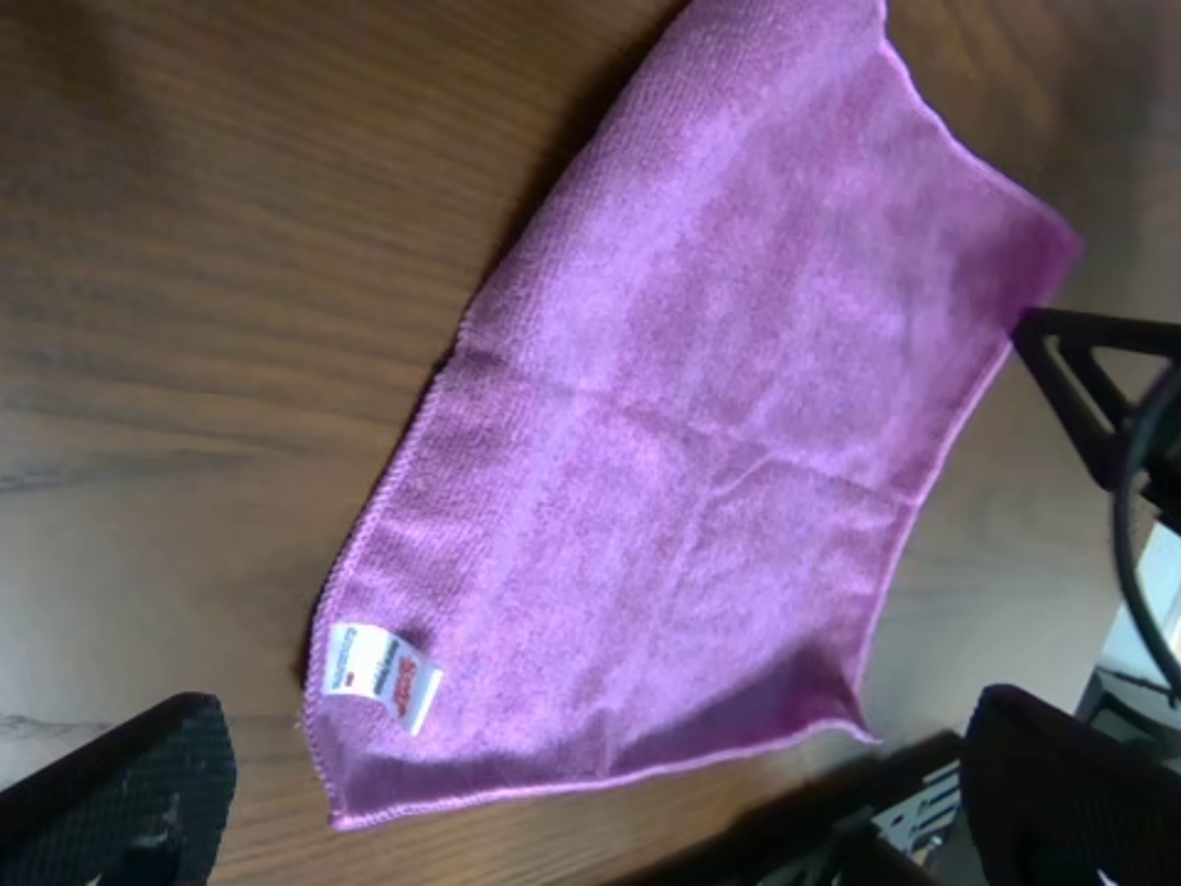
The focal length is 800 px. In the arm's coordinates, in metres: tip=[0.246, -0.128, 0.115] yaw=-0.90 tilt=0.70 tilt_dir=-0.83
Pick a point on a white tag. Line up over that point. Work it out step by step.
White tag: pixel (375, 668)
Where the gripper would land: (225, 421)
Gap right in the picture: about 0.027 m
Gap up in the picture: about -0.083 m
Picture right, in the arm's axes = (cos(yaw), sin(yaw)) = (cos(-0.90), sin(-0.90)) = (0.622, -0.783)
Picture up, in the arm's axes = (-sin(yaw), cos(yaw)) = (0.783, 0.622)
Move = gap right * picture right + gap up * picture up = 0.027 * (0.622, -0.783) + (-0.083) * (0.783, 0.622) = (-0.048, -0.073) m
Goal = tip + move = (0.246, -0.128) + (-0.048, -0.073) = (0.198, -0.201) m
Distance to move = sqrt((-0.048)^2 + (-0.073)^2) = 0.087 m
Lined up to begin with (within 0.02 m)? 0.087 >= 0.02, so no
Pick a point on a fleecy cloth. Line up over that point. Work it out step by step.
Fleecy cloth: pixel (638, 518)
Where the gripper would land: (225, 421)
Gap right in the picture: about 0.132 m
Gap up in the picture: about -0.069 m
Picture right, in the arm's axes = (cos(yaw), sin(yaw)) = (cos(-0.90), sin(-0.90)) = (0.622, -0.783)
Picture up, in the arm's axes = (-sin(yaw), cos(yaw)) = (0.783, 0.622)
Move = gap right * picture right + gap up * picture up = 0.132 * (0.622, -0.783) + (-0.069) * (0.783, 0.622) = (0.028, -0.146) m
Goal = tip + move = (0.246, -0.128) + (0.028, -0.146) = (0.274, -0.274) m
Distance to move = sqrt(0.028^2 + (-0.146)^2) = 0.149 m
Lined up to begin with (within 0.02 m)? 0.149 >= 0.02, so no
